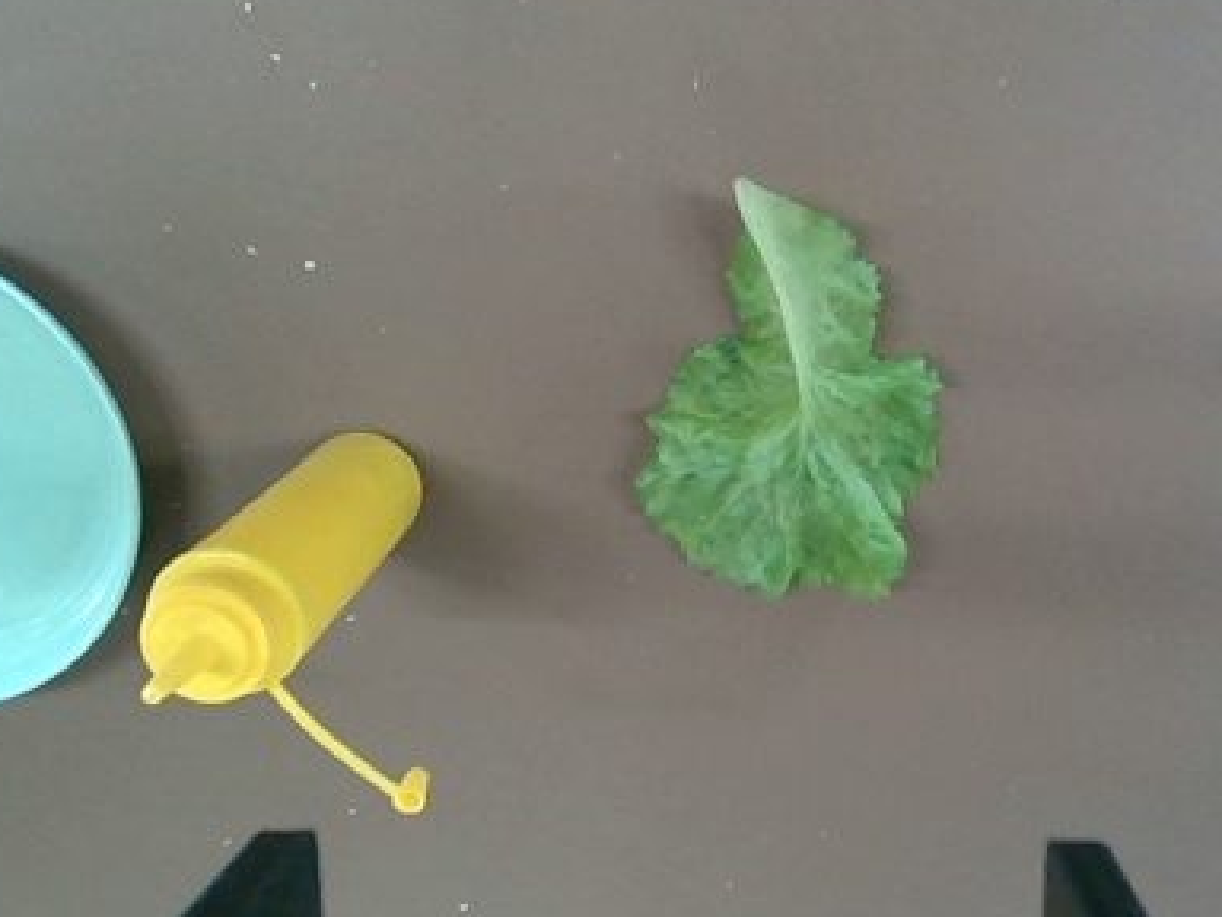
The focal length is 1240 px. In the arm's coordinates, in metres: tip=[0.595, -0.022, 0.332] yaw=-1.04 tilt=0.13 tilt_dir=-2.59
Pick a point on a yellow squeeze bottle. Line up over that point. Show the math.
Yellow squeeze bottle: pixel (240, 606)
Where the gripper would land: (735, 366)
Gap right in the picture ~ -0.142 m
Gap up in the picture ~ -0.040 m
Picture right, in the arm's axes = (cos(yaw), sin(yaw)) = (cos(-1.04), sin(-1.04)) = (0.506, -0.862)
Picture up, in the arm's axes = (-sin(yaw), cos(yaw)) = (0.862, 0.506)
Move = gap right * picture right + gap up * picture up = -0.142 * (0.506, -0.862) + (-0.040) * (0.862, 0.506) = (-0.106, 0.102) m
Goal = tip + move = (0.595, -0.022) + (-0.106, 0.102) = (0.489, 0.080) m
Length of the move = sqrt((-0.106)**2 + 0.102**2) = 0.147 m
Lined up before the move (within 0.02 m)? 0.147 >= 0.02, so no
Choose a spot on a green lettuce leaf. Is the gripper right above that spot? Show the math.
Green lettuce leaf: pixel (790, 431)
Where the gripper would land: (735, 366)
Gap right in the picture ~ 0.021 m
Gap up in the picture ~ -0.023 m
Picture right, in the arm's axes = (cos(yaw), sin(yaw)) = (cos(-1.04), sin(-1.04)) = (0.506, -0.862)
Picture up, in the arm's axes = (-sin(yaw), cos(yaw)) = (0.862, 0.506)
Move = gap right * picture right + gap up * picture up = 0.021 * (0.506, -0.862) + (-0.023) * (0.862, 0.506) = (-0.009, -0.030) m
Goal = tip + move = (0.595, -0.022) + (-0.009, -0.030) = (0.586, -0.052) m
Length of the move = sqrt((-0.009)**2 + (-0.030)**2) = 0.031 m
Lined up (within 0.02 m)? 0.031 >= 0.02, so no
